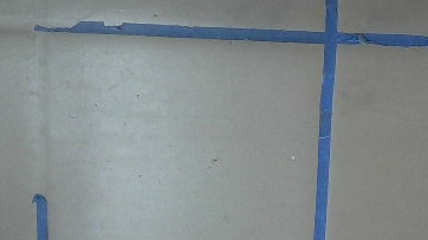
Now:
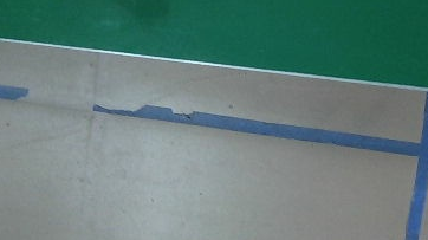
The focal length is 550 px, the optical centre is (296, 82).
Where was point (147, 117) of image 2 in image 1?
[82, 32]
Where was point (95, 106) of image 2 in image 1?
[36, 27]
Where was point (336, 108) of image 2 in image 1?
[248, 7]
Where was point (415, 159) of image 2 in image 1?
[322, 46]
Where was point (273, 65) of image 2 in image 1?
out of view
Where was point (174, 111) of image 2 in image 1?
[106, 24]
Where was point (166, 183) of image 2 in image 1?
[106, 89]
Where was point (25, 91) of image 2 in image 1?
out of view
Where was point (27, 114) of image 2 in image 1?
out of view
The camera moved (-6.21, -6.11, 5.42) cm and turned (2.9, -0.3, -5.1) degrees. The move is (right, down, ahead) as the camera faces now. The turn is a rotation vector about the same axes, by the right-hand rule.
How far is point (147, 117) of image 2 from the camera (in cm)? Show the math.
Same point in image 1: (82, 32)
Lens distortion: small
Corrected for the turn = (82, 32) rotated by (-2.9, 0.3, 5.1) degrees = (90, 41)
Shift in y = 41 - 117 = -76 px
Pixels from centre = 41 - 82 = -41 px
Depth = (focal length * move down - pixels from centre * move ahead) / shift = (550 * (-6.11) - (-41) * 5.42) / (-76) = (-3360.5 - (-222.22)) / (-76) = -3138.28 / (-76) = 41.3 cm
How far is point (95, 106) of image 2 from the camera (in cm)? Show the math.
Same point in image 1: (36, 27)
Lens distortion: small
Corrected for the turn = (36, 27) rotated by (-2.9, 0.3, 5.1) degrees = (45, 32)
Shift in y = 32 - 106 = -74 px
Pixels from centre = 32 - 82 = -50 px
Depth = (focal length * move down - pixels from centre * move ahead) / shift = (550 * (-6.11) - (-50) * 5.42) / (-74) = (-3360.5 - (-271)) / (-74) = -3089.5 / (-74) = 41.8 cm
